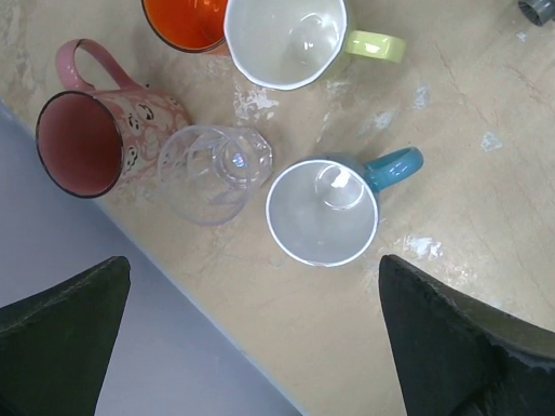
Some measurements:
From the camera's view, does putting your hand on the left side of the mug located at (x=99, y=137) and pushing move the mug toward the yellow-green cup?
yes
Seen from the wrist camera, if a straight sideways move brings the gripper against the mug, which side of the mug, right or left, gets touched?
right
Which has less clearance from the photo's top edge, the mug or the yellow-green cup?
the yellow-green cup
